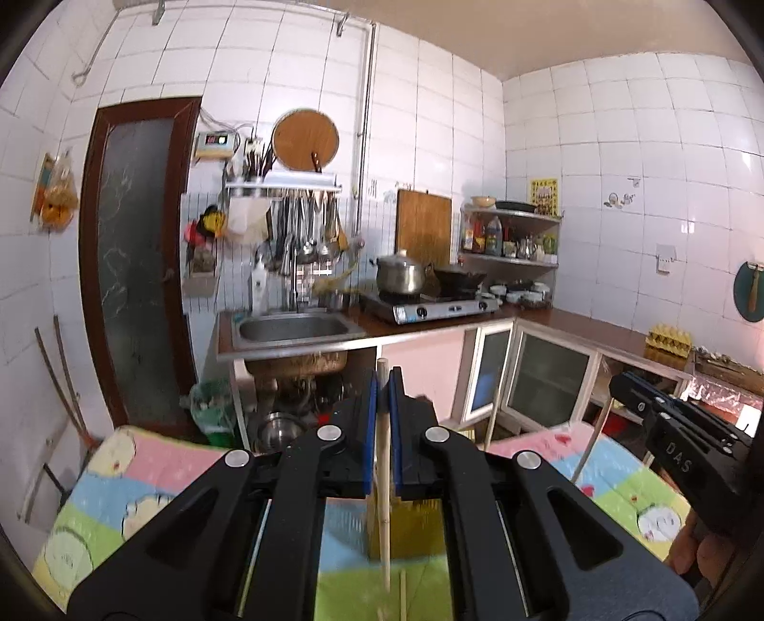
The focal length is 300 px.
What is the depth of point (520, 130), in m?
1.963
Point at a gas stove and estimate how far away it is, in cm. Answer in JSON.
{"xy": [396, 309], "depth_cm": 127.6}
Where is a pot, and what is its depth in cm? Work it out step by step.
Pixel: (399, 274)
Endpoints: (376, 281), (423, 268)
Size in pixels = √((423 − 376)² + (281 − 268)²) = 49 px
Physical size ≈ 23.5 cm
Distance from the camera = focal length × physical size ÷ size in pixels = 300 × 23.5 ÷ 49 = 143.9 cm
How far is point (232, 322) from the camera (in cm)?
120.1
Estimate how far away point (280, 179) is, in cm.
130.9
